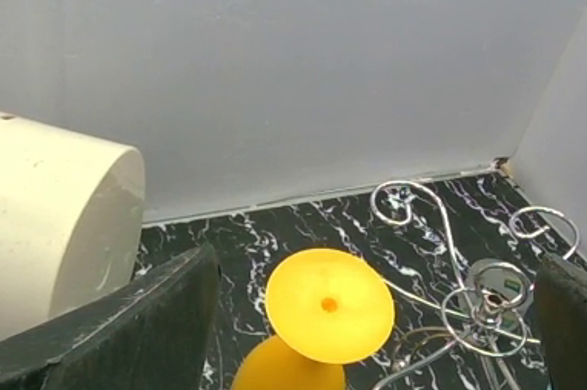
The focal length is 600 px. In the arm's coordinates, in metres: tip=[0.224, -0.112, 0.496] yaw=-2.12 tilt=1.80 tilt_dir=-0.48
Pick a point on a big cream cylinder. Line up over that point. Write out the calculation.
Big cream cylinder: pixel (20, 212)
Spot straight below the gripper: below the image
Offset right in the image ≈ -0.214 m
Offset up in the image ≈ 0.241 m
Image right, in the arm's axes = (cos(yaw), sin(yaw)) = (cos(-2.12), sin(-2.12)) = (-0.522, -0.853)
Image up, in the arm's axes = (-sin(yaw), cos(yaw)) = (0.853, -0.522)
Move = offset right × image right + offset up × image up = -0.214 × (-0.522, -0.853) + 0.241 × (0.853, -0.522) = (0.317, 0.057) m
New position = tip + move = (0.224, -0.112) + (0.317, 0.057) = (0.541, -0.055) m
Distance to move = √(0.317² + 0.057²) = 0.322 m
Lined up before moving (within 0.02 m)? 0.322 ≥ 0.02, so no
